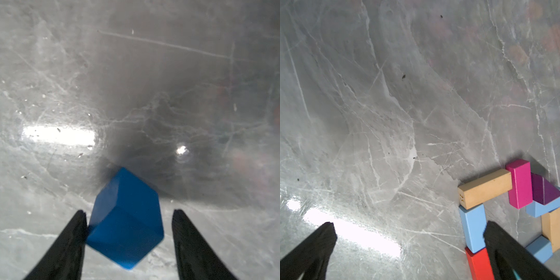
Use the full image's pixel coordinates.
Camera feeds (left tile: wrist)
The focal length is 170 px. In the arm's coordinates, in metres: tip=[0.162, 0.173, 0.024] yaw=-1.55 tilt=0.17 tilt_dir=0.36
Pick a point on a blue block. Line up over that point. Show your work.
Blue block: pixel (126, 219)
Spot straight below the gripper: (128, 223)
Offset right in the image ≈ -0.001 m
Offset up in the image ≈ 0.012 m
Image right, in the arm's axes = (cos(yaw), sin(yaw)) = (cos(-1.55), sin(-1.55)) = (0.021, -1.000)
Image up, in the arm's axes = (-sin(yaw), cos(yaw)) = (1.000, 0.021)
Move = offset right × image right + offset up × image up = -0.001 × (0.021, -1.000) + 0.012 × (1.000, 0.021) = (0.012, 0.001) m
New position = tip + move = (0.162, 0.173) + (0.012, 0.001) = (0.174, 0.174) m
Length of the move = √(0.012² + 0.001²) = 0.012 m
Lined up already (within 0.02 m)? 0.012 < 0.02, so yes
